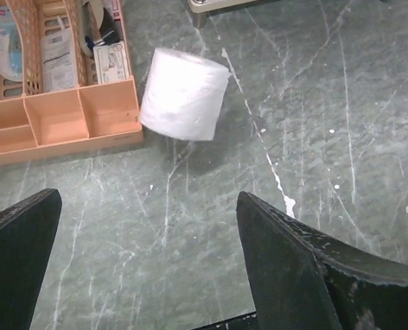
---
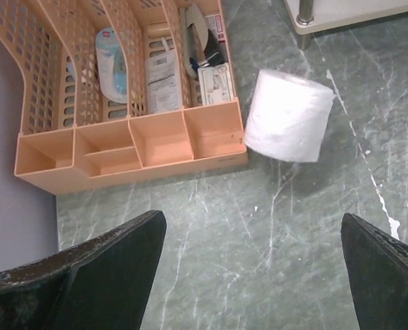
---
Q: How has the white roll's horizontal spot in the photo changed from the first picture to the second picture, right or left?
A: right
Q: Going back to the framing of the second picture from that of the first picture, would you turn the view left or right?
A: left
